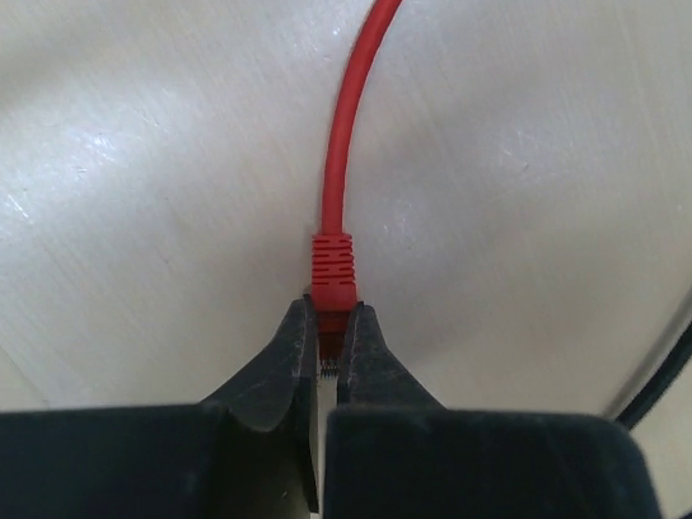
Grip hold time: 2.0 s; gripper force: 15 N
**Question:** Give me the direct distance from pixel (274,291) to pixel (509,389). [centimeters] A rough figure will do. Just the number.
**Answer:** 9

**Question:** the depth at the red plug at (333,274) (centimeters)? A rough figure will do. Just the number.
**Answer:** 14

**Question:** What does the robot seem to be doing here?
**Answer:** Gripping a network cable by its plug

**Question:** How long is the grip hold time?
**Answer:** 2.0 s

**Question:** Of pixel (308,421) and pixel (317,62), which is a longer way from the camera?
**Answer:** pixel (317,62)

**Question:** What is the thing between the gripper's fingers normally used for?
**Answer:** It is normally used to connect devices to a wired network.

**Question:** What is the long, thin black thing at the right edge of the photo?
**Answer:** It looks like part of a black cable.

